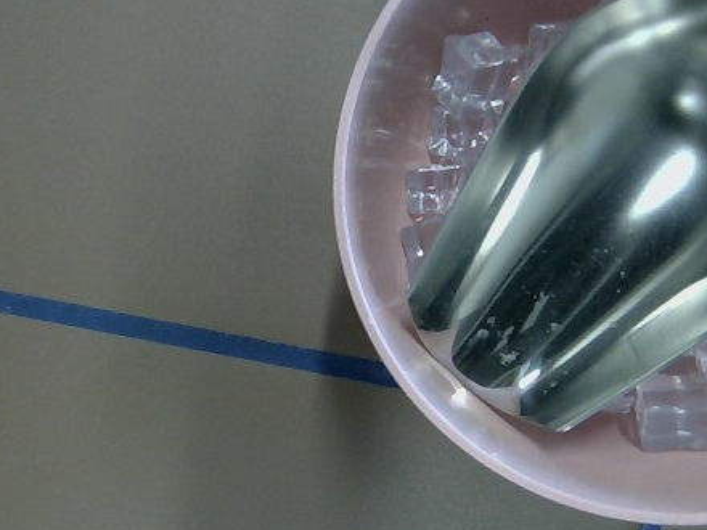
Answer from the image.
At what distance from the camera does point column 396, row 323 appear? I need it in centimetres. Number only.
24.3
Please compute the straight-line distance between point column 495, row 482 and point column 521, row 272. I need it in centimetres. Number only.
10.9
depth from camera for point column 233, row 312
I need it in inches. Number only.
12.7
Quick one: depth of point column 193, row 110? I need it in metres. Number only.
0.330
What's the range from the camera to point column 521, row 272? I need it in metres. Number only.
0.248
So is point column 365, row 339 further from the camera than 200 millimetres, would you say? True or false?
true
